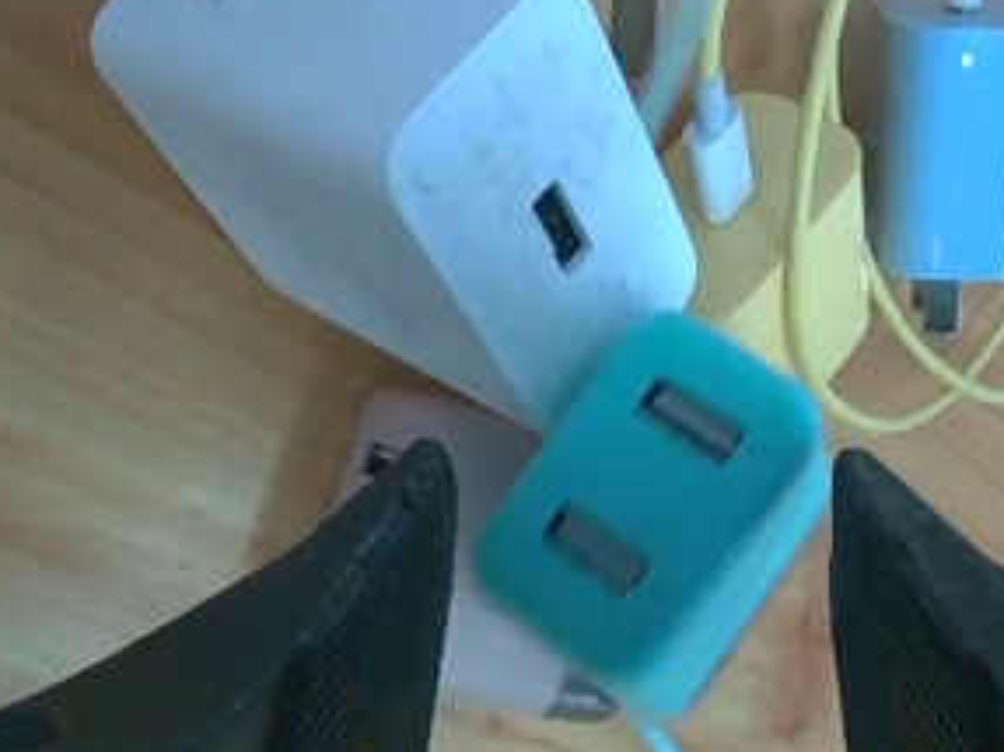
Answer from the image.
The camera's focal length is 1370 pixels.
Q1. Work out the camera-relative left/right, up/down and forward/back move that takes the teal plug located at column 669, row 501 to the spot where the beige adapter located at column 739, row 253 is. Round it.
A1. Right: 1 centimetre, up: 3 centimetres and forward: 4 centimetres

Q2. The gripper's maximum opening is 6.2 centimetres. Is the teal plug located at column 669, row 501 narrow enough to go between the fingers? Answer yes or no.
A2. Yes

